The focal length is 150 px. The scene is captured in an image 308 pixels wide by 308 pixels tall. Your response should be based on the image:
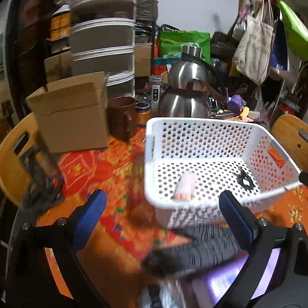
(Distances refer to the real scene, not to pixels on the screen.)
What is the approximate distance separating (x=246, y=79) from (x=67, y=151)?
1125 millimetres

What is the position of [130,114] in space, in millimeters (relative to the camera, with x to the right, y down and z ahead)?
(-65, -110, 399)

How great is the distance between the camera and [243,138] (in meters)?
0.331

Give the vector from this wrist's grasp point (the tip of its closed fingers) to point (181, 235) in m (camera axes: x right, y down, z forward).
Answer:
(0.042, 0.121, 0.108)

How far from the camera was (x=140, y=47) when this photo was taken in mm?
696

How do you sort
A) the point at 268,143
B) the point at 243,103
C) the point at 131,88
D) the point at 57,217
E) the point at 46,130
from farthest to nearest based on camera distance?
the point at 243,103 > the point at 131,88 > the point at 46,130 > the point at 268,143 > the point at 57,217

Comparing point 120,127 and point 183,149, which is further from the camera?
point 120,127

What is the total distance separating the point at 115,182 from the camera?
32.8cm

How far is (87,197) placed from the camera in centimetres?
29.3

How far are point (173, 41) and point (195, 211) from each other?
3.493ft

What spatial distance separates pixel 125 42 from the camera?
0.359 metres

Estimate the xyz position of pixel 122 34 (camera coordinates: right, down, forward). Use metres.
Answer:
(-0.105, -0.370, 0.334)

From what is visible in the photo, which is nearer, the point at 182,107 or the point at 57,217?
the point at 57,217

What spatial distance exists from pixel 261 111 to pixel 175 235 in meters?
0.900

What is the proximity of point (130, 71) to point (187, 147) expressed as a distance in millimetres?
339

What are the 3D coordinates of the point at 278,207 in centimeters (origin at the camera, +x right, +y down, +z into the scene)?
(31.7, 14.2, 25.4)

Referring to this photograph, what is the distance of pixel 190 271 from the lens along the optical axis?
0.521 ft

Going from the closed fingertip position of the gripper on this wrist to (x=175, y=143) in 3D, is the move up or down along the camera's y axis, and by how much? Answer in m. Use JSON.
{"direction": "up", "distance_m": 0.057}

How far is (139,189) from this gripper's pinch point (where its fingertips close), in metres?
0.196

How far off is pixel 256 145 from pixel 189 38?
0.874m

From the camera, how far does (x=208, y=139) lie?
1.107 ft

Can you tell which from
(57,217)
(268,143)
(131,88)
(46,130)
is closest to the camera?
(57,217)

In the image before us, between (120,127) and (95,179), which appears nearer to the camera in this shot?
(95,179)

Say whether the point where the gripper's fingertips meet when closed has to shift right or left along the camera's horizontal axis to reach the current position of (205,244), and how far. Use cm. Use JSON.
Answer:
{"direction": "right", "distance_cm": 7.4}

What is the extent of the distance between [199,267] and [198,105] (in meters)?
0.370

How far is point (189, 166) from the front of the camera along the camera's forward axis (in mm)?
356

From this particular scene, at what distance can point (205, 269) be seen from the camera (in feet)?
0.521
